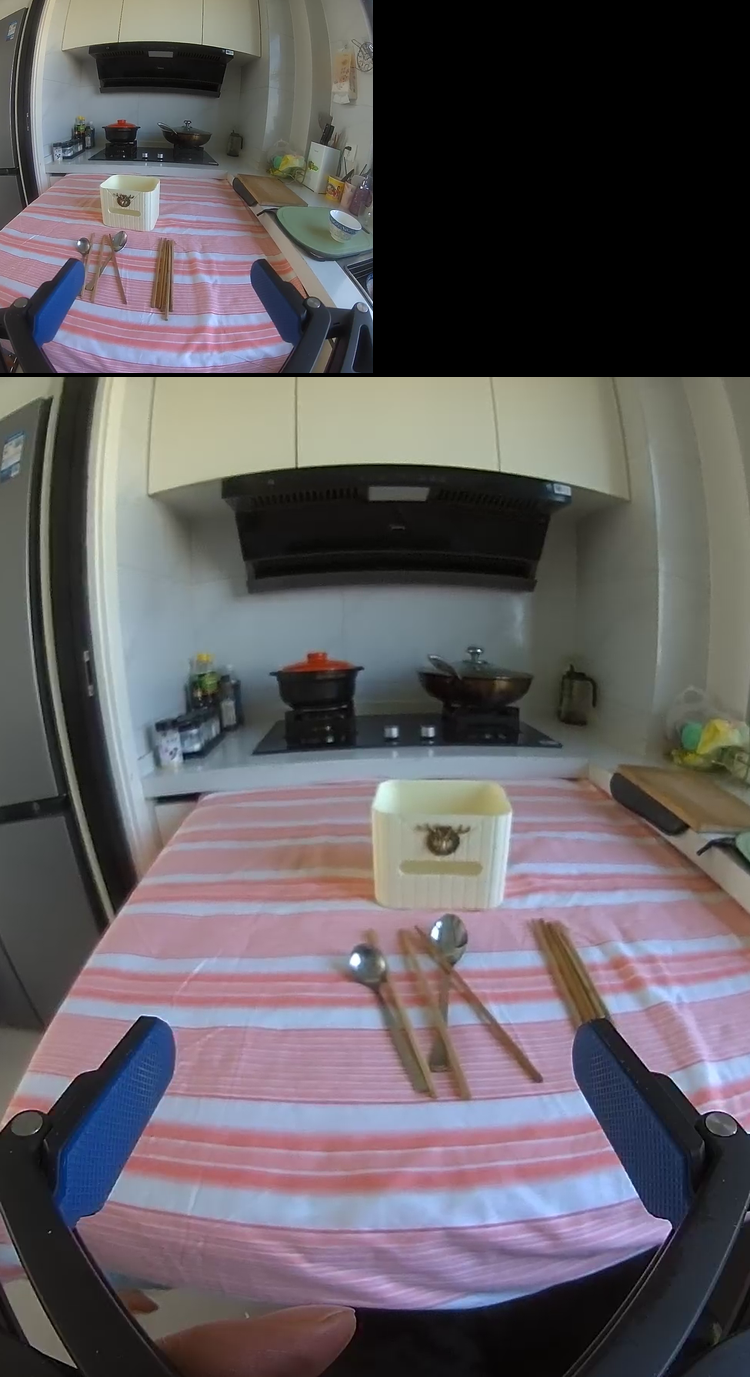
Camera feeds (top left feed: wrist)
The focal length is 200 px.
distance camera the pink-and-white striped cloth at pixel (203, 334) about 27.4 cm
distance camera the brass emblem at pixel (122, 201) about 52.7 cm
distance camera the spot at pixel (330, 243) about 44.1 cm
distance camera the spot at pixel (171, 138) about 121.4 cm
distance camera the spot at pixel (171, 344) about 25.1 cm
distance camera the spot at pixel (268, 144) about 111.4 cm
